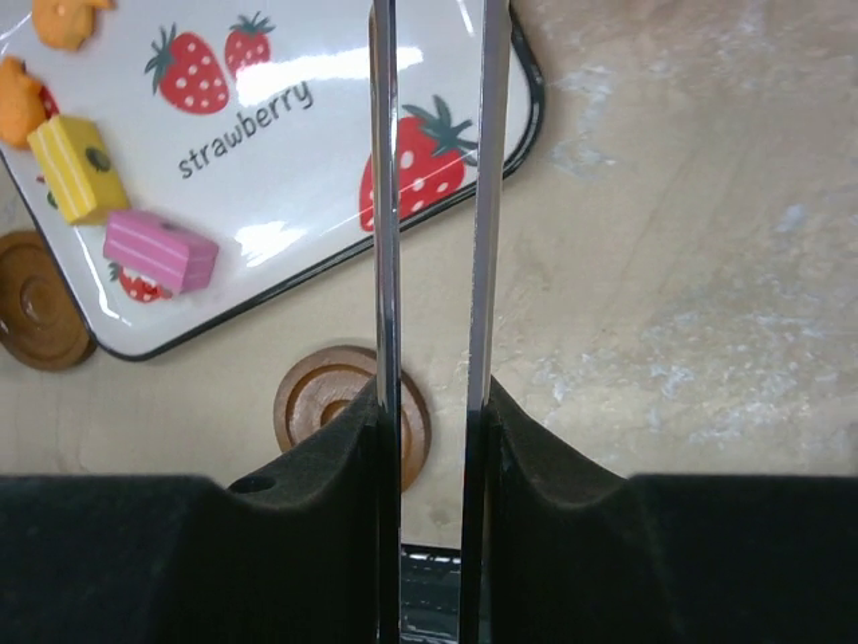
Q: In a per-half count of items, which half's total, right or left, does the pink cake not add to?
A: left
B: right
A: B
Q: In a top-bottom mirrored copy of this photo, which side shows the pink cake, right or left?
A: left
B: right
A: A
